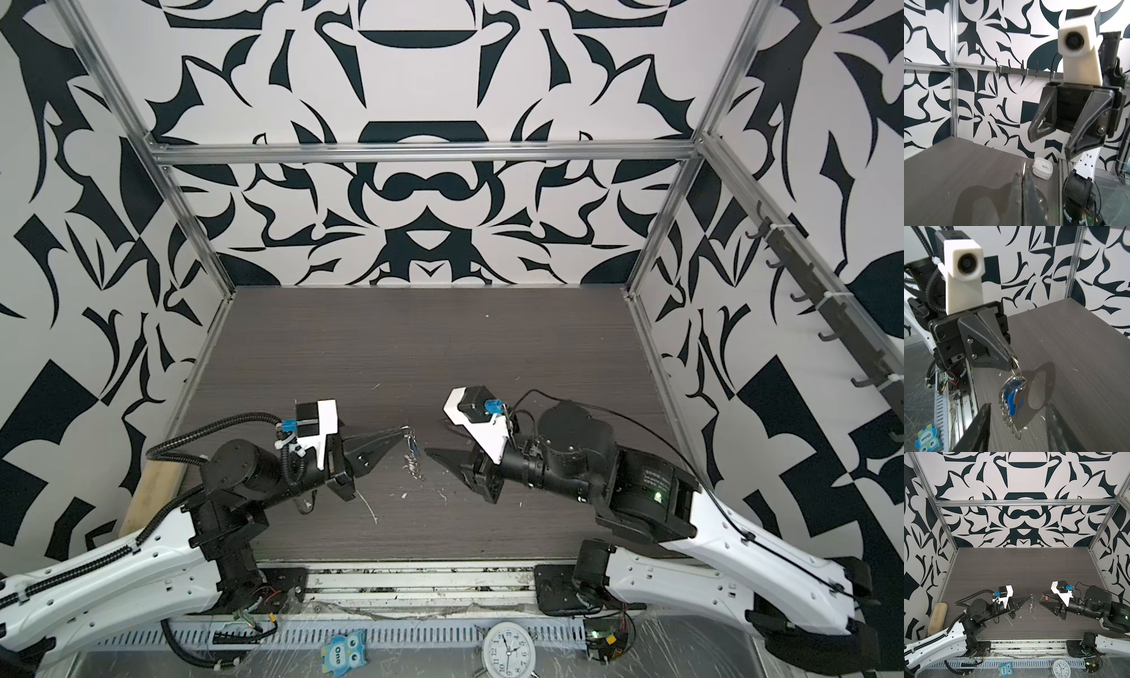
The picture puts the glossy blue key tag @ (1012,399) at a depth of 135 millimeters.
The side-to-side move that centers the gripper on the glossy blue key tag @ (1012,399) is 5 millimeters left.
